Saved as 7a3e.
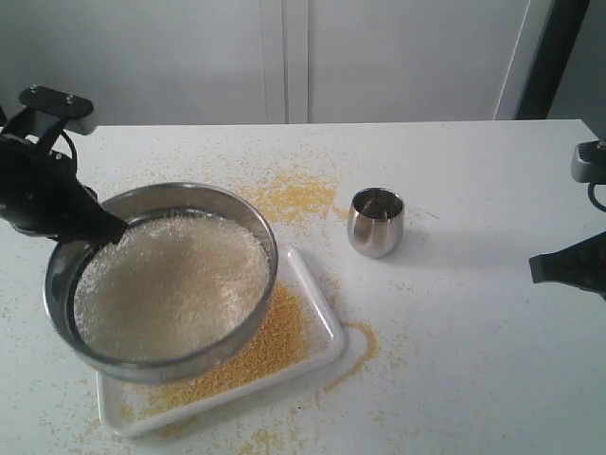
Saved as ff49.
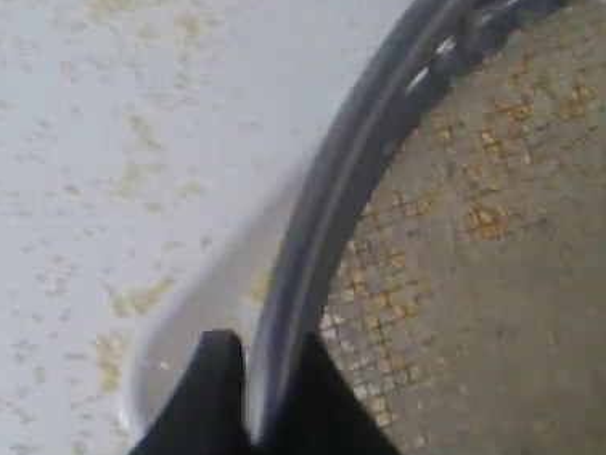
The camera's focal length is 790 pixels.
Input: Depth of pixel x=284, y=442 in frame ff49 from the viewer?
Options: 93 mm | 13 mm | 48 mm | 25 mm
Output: 93 mm
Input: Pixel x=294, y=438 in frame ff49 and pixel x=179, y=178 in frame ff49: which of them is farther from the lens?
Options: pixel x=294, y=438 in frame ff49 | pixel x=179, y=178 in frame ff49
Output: pixel x=179, y=178 in frame ff49
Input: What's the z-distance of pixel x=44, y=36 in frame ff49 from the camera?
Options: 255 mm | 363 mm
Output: 255 mm
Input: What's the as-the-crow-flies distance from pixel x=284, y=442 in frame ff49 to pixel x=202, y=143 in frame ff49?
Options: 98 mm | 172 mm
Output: 172 mm
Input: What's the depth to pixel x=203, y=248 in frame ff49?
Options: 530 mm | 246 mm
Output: 246 mm
